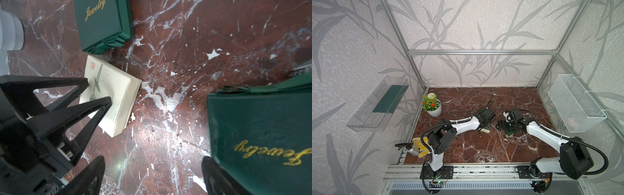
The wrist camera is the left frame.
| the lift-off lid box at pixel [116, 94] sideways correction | left 5.1 cm |
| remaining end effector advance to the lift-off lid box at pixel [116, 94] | 7.6 cm |
